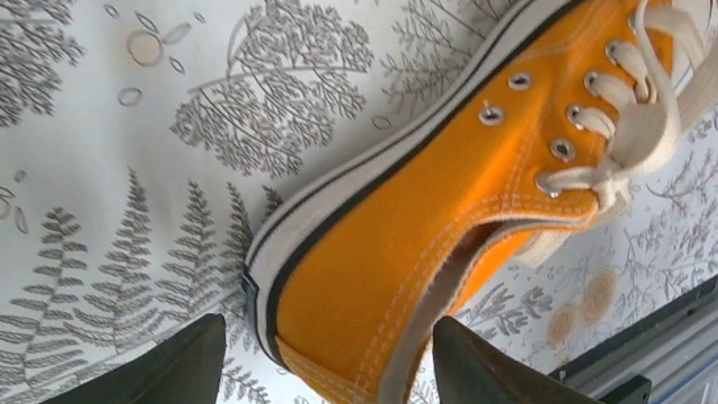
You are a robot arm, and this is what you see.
Input: Give the distance from the end effector fingertips to the orange shoe. (in millimetres)
Output: Distance is 111mm.
